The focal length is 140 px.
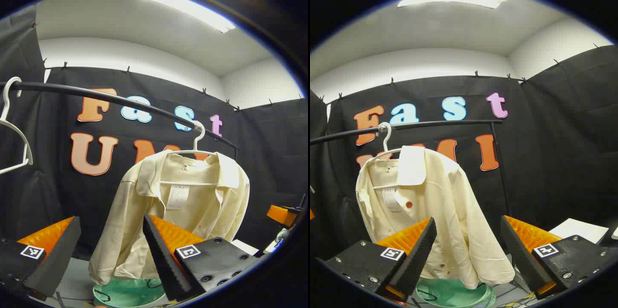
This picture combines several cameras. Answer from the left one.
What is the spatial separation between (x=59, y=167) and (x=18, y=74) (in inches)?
33.16

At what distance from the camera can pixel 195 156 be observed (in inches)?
47.43

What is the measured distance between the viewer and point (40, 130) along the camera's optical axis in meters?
0.728

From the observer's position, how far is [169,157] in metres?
0.408

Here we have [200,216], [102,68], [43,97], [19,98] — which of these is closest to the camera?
[200,216]

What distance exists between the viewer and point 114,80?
100.5 centimetres

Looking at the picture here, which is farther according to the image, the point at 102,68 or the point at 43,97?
the point at 102,68

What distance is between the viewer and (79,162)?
34.82 inches

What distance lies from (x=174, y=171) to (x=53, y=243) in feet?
1.191

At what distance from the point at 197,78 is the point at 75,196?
1.977 m

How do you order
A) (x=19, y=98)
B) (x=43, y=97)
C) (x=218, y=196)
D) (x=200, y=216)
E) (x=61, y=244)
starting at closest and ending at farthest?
(x=61, y=244)
(x=218, y=196)
(x=200, y=216)
(x=19, y=98)
(x=43, y=97)

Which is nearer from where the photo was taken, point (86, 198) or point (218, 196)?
point (218, 196)

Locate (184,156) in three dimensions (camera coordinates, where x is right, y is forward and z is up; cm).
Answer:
(27.3, 117.1, -2.2)

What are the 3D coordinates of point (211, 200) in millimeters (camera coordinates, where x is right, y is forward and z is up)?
(182, 367, -151)

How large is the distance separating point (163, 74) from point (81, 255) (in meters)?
2.309

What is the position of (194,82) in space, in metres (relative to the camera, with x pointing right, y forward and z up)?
(0.561, 1.381, 0.937)

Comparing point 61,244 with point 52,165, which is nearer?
point 61,244

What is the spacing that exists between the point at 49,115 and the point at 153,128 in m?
0.848

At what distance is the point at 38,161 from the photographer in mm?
728

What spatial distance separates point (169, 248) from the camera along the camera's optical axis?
0.079 meters

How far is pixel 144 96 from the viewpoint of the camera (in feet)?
3.565

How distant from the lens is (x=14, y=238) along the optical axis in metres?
0.344

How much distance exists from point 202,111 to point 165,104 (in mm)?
422
